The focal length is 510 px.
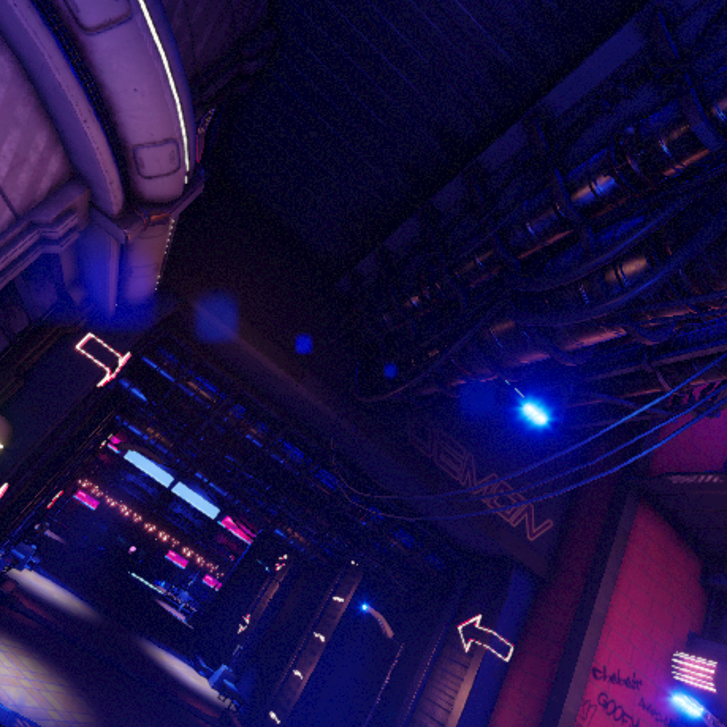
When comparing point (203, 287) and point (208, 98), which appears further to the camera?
point (203, 287)

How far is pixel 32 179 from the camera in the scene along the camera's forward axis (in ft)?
21.1

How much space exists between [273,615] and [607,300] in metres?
27.9

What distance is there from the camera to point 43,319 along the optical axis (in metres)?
10.7

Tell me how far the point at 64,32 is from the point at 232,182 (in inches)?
335

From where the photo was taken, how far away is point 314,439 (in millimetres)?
16239

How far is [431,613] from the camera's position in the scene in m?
18.5

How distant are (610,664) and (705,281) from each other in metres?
11.6

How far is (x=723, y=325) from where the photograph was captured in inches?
487

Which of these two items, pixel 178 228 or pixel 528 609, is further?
pixel 528 609

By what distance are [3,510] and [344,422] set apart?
12.4 metres

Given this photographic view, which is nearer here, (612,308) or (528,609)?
(612,308)

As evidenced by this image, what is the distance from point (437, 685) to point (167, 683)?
1228cm

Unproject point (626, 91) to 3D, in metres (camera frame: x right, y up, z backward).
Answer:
(3.62, 3.76, -7.04)

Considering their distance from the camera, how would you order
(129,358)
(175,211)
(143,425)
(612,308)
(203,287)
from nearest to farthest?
1. (612,308)
2. (175,211)
3. (203,287)
4. (129,358)
5. (143,425)

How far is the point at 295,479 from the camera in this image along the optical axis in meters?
16.9

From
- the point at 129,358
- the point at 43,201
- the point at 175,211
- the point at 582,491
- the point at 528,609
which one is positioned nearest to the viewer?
the point at 43,201

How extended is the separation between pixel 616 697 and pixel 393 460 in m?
8.41

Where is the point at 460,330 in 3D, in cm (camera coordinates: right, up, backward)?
(202, 70, -1073)

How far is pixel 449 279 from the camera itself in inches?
405

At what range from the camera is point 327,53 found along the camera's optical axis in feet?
30.5

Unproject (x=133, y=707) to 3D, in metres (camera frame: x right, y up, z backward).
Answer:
(-7.26, -10.84, -15.92)

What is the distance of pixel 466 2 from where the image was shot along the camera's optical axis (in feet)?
24.7
